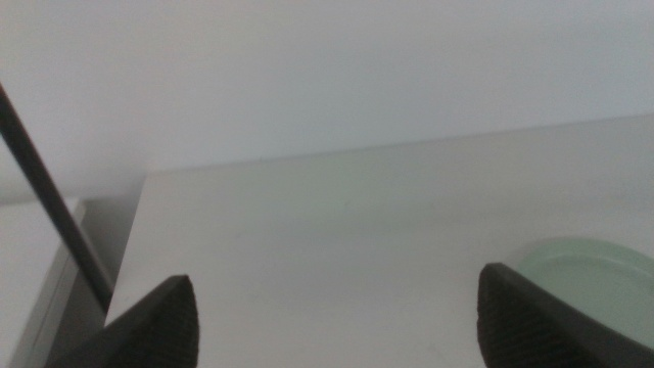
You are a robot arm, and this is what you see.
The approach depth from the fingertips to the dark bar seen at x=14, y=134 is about 306 millimetres.
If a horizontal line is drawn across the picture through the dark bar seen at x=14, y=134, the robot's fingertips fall below it.
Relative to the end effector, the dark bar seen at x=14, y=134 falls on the left.
